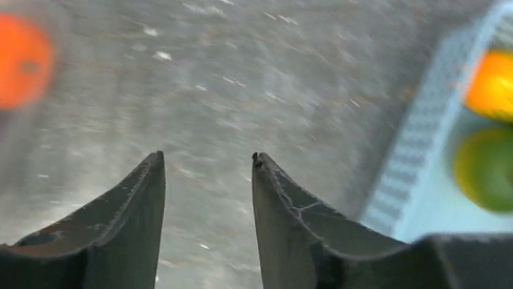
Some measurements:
If the goal is to get the light-blue basket located at column 405, row 215 nearer the photo's vertical midline, should I tap its right or left side?
[A] left [B] right
B
Tapping the light-blue basket located at column 405, row 215 on its left edge sends it which way, toward the centre or away from the centre of the image?
[A] toward the centre [B] away from the centre
B
